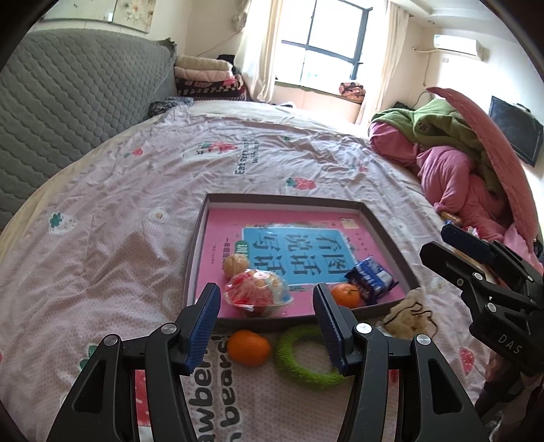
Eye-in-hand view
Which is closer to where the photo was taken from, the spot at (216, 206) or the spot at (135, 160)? spot at (216, 206)
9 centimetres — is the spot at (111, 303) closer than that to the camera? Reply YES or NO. NO
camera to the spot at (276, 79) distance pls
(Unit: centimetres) 230.3
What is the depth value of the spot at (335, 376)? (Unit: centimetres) 15.7
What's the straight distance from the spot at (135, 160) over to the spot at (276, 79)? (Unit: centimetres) 269.1
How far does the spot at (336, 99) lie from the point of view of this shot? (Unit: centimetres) 239.2
